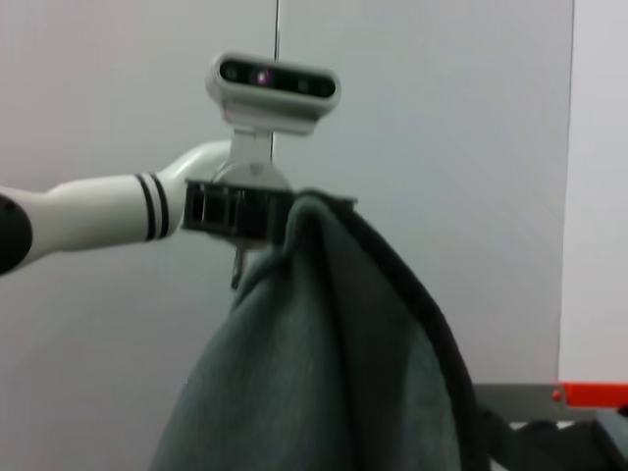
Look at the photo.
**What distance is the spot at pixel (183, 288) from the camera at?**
The camera is 717 mm from the spot at pixel (183, 288).

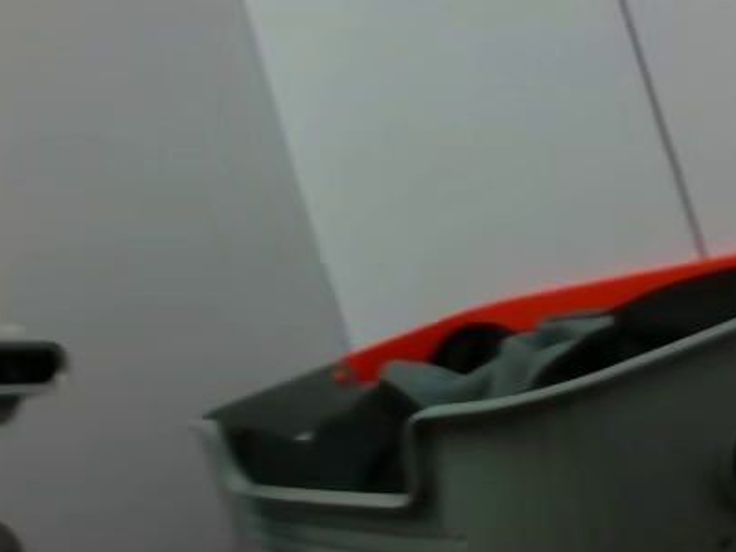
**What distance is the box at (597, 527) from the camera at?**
The camera is 381 mm from the box at (597, 527).

